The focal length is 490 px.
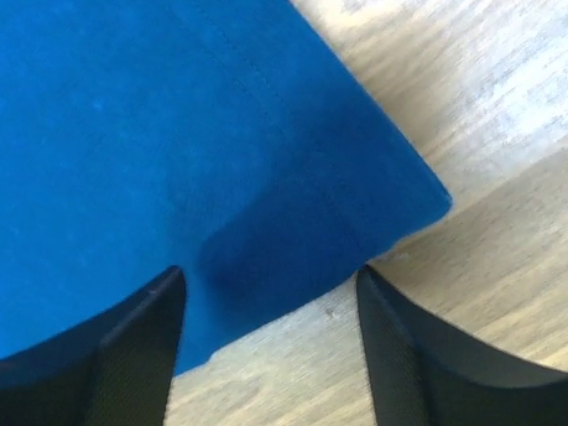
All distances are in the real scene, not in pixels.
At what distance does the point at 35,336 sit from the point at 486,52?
182 millimetres

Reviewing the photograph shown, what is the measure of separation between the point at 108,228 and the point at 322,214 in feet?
0.236

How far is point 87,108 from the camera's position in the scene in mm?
149

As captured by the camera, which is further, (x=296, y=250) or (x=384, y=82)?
(x=296, y=250)

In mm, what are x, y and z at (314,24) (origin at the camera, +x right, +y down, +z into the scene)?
(8, -50, 128)

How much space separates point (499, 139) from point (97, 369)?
0.110m

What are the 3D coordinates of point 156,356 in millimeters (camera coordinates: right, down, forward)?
(-30, 34, 116)

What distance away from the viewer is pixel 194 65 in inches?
5.40

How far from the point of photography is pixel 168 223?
15.6cm

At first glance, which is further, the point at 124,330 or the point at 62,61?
the point at 62,61

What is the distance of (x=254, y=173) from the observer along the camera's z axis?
0.475 ft

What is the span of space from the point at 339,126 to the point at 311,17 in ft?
0.097

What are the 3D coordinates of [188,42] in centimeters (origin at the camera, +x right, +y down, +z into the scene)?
(-2.6, -4.7, 13.5)

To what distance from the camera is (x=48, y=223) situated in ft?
0.546

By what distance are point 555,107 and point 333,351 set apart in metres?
0.098

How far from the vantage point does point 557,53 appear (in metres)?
0.119

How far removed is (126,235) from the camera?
161mm

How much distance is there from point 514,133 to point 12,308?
182mm

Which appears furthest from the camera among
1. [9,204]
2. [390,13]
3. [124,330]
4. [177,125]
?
[9,204]

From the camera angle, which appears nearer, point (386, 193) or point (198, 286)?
point (386, 193)

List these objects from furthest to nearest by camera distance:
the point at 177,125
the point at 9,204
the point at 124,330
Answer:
the point at 9,204 → the point at 177,125 → the point at 124,330

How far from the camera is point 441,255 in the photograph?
143 mm

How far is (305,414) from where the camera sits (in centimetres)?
17.4
